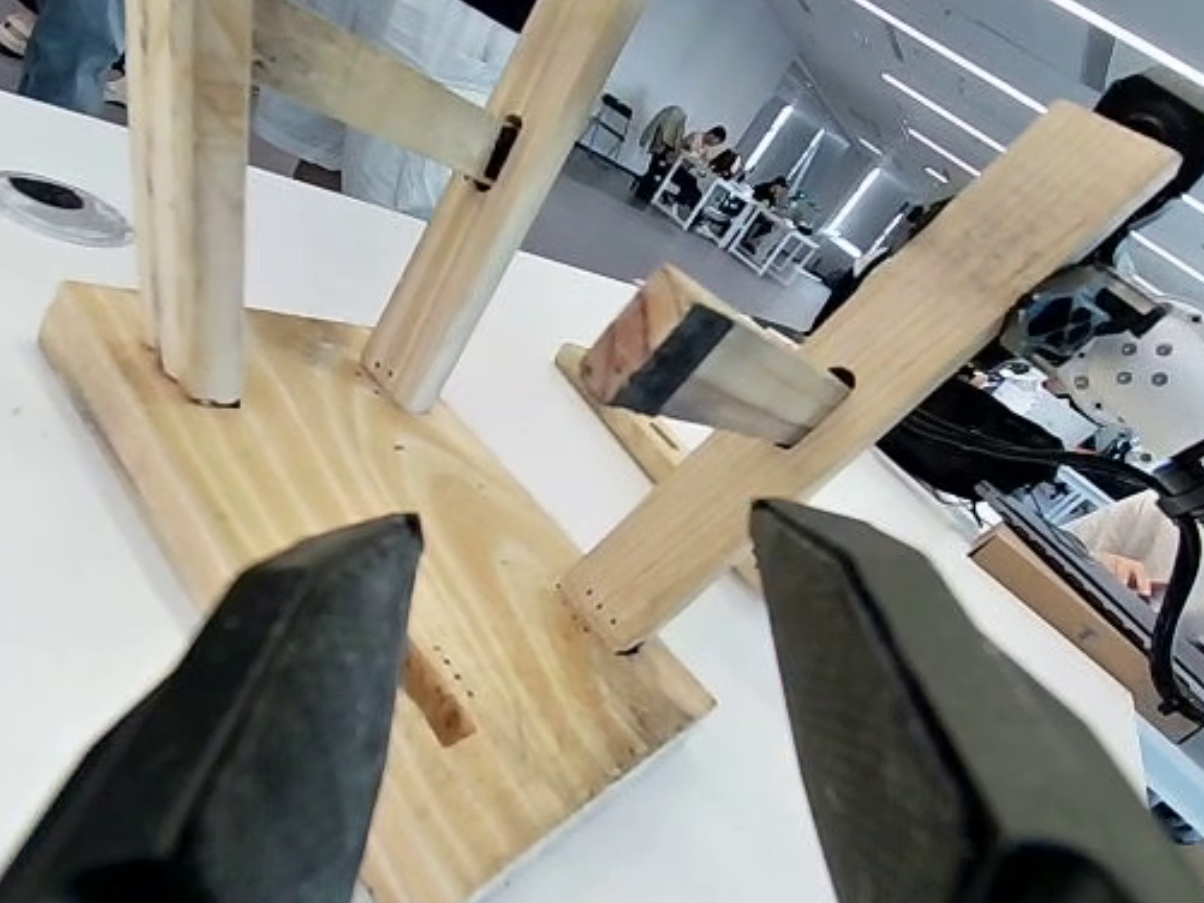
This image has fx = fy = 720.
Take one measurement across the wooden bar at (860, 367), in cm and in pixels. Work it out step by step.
True size ~ 3.8 cm
Endpoints: (825, 329), (904, 413)
Size in pixels = sqrt((904 - 825)**2 + (413 - 329)**2) = 115 px
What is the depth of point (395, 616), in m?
0.093
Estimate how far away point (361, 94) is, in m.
0.221
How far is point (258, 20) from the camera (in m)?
0.192
